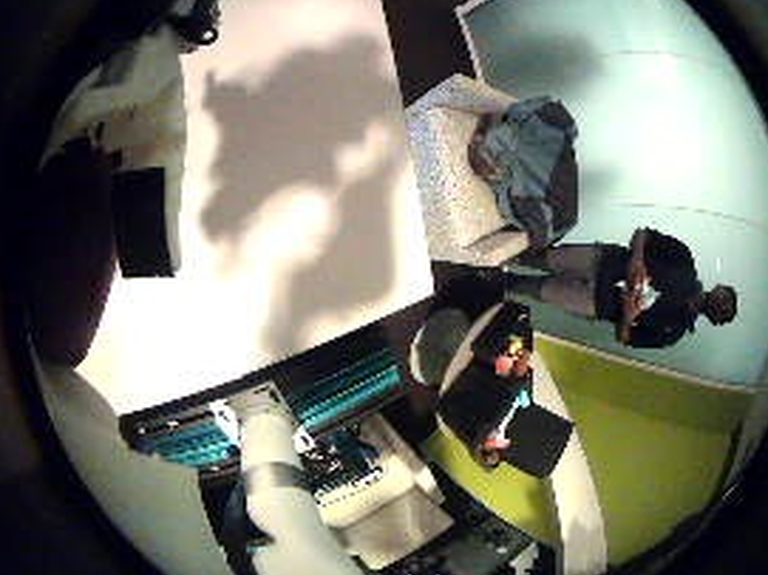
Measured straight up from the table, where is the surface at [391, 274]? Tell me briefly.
Relative to the table, the height of the surface at [391, 274] is 0.0 centimetres.
